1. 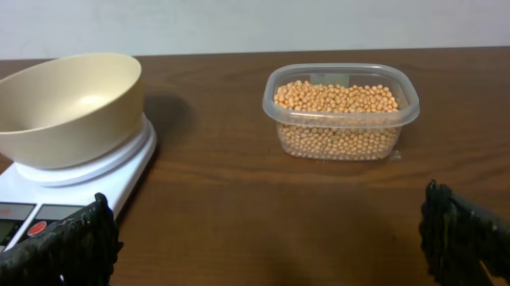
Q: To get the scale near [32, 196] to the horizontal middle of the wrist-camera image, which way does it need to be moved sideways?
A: right
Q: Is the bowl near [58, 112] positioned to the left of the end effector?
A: yes
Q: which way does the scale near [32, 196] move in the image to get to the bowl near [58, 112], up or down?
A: up
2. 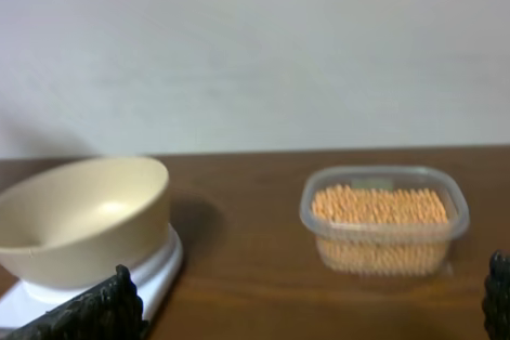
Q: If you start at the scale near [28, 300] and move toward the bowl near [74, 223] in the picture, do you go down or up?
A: up
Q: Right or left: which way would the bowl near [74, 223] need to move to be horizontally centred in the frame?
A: right
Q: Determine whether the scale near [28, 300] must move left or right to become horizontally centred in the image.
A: right
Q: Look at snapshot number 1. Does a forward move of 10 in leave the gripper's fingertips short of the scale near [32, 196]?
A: no
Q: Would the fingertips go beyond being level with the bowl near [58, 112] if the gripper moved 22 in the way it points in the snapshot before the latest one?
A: yes
